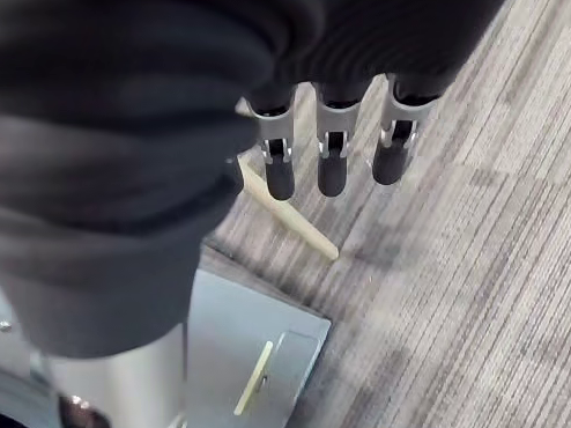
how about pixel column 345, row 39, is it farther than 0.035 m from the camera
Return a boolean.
true

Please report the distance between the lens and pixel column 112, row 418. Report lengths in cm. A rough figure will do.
I'd say 7 cm.

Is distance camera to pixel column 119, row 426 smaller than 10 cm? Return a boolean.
true

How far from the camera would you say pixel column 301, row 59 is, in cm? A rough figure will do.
7 cm from the camera.

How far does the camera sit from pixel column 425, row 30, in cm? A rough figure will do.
7 cm.

